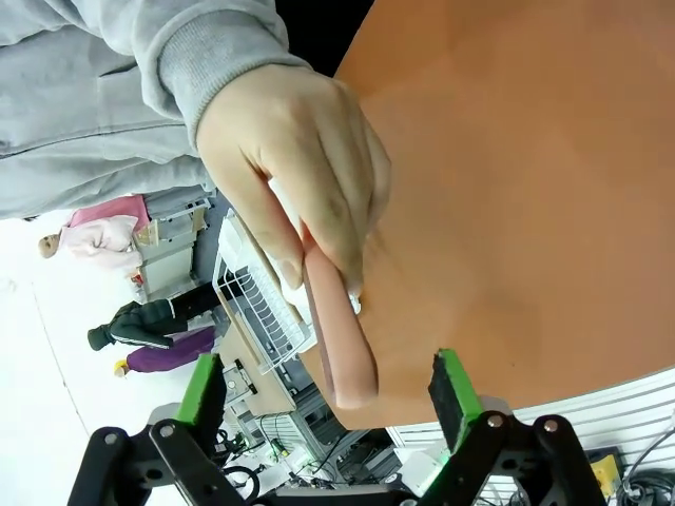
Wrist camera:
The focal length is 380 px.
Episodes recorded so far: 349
**Question:** Which of these two is further from the camera: the point at x=88, y=387, the reddish-brown table @ x=527, y=158? Answer in a sentence.
**Answer:** The more distant is the point at x=88, y=387.

**Question:** Estimate how far from the lens the point at x=116, y=376 is. (in meters) Tell me briefly.
**Answer:** Close to 4.21 m.

**Question:** How far does the camera sit from the point at x=240, y=352, in meters? Answer in a sentence.
**Answer:** I'd estimate 2.19 m.

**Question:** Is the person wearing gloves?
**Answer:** No, the hand is bare.

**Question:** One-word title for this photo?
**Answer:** Handover

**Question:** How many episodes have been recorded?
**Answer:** 349 episodes

**Question:** Estimate, in the real 3D scene, the distance from the point at x=116, y=376 to the point at x=181, y=357. (in meters) Answer in a sentence.
**Answer:** The distance is about 1.12 m.

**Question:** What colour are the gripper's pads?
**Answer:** The gripper's pads are green.

